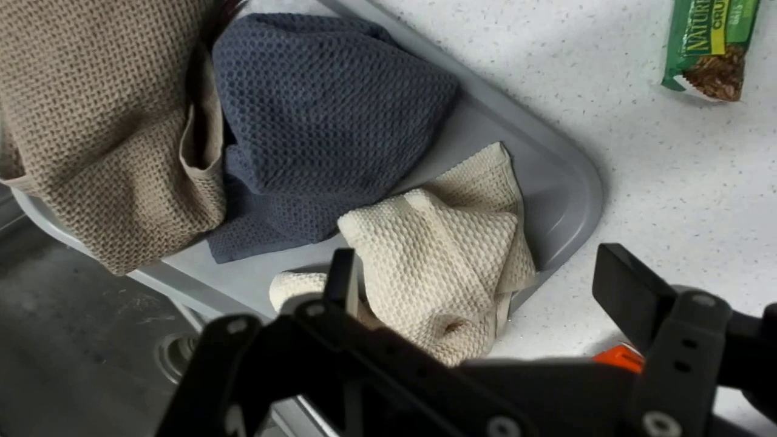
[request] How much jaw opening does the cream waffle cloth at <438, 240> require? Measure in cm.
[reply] 12.0 centimetres
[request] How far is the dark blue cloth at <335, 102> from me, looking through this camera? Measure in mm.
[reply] 267 millimetres
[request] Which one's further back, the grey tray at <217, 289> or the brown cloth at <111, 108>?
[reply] The grey tray
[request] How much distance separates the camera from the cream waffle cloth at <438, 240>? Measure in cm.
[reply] 31.1 centimetres
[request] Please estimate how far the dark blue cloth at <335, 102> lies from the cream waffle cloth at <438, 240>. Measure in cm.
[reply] 11.7 centimetres
